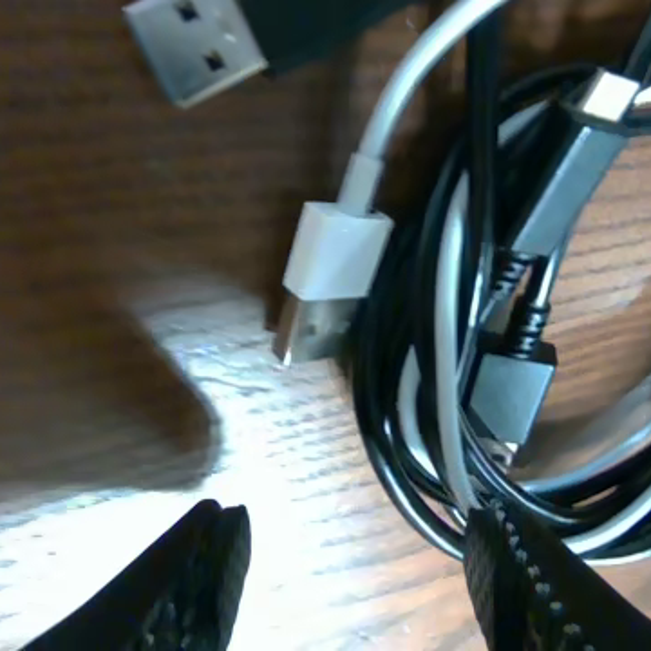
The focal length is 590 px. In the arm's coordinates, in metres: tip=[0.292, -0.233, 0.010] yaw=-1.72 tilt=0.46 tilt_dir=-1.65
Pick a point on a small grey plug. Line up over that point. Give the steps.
Small grey plug: at (512, 391)
Where the gripper would land: (308, 463)
Gap right in the picture ≈ 0.035 m
Gap up in the picture ≈ 0.015 m
Picture right, in the arm's axes = (cos(yaw), sin(yaw)) = (cos(-1.72), sin(-1.72)) = (-0.149, -0.989)
Picture up, in the arm's axes = (-sin(yaw), cos(yaw)) = (0.989, -0.149)
Move = gap right * picture right + gap up * picture up = 0.035 * (-0.149, -0.989) + 0.015 * (0.989, -0.149) = (0.010, -0.037) m
Target = tip + move = (0.292, -0.233) + (0.010, -0.037) = (0.302, -0.270) m
Length of the move = sqrt(0.010^2 + (-0.037)^2) = 0.038 m
Lined up already (within 0.02 m)? 0.038 >= 0.02, so no
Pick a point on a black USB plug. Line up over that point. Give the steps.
Black USB plug: at (198, 44)
Where the gripper would land: (308, 463)
Gap right in the picture ≈ -0.014 m
Gap up in the picture ≈ 0.073 m
Picture right, in the arm's axes = (cos(yaw), sin(yaw)) = (cos(-1.72), sin(-1.72)) = (-0.149, -0.989)
Picture up, in the arm's axes = (-sin(yaw), cos(yaw)) = (0.989, -0.149)
Move = gap right * picture right + gap up * picture up = -0.014 * (-0.149, -0.989) + 0.073 * (0.989, -0.149) = (0.074, 0.003) m
Target = tip + move = (0.292, -0.233) + (0.074, 0.003) = (0.366, -0.230) m
Length of the move = sqrt(0.074^2 + 0.003^2) = 0.074 m
Lined up already (within 0.02 m)? 0.074 >= 0.02, so no
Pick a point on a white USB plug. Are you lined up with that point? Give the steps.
White USB plug: at (328, 272)
Where the gripper would land: (308, 463)
Gap right in the picture ≈ 0.002 m
Gap up in the picture ≈ 0.042 m
Picture right, in the arm's axes = (cos(yaw), sin(yaw)) = (cos(-1.72), sin(-1.72)) = (-0.149, -0.989)
Picture up, in the arm's axes = (-sin(yaw), cos(yaw)) = (0.989, -0.149)
Move = gap right * picture right + gap up * picture up = 0.002 * (-0.149, -0.989) + 0.042 * (0.989, -0.149) = (0.041, -0.008) m
Target = tip + move = (0.292, -0.233) + (0.041, -0.008) = (0.333, -0.241) m
Length of the move = sqrt(0.041^2 + (-0.008)^2) = 0.042 m
Lined up (within 0.02 m)? 0.042 >= 0.02, so no
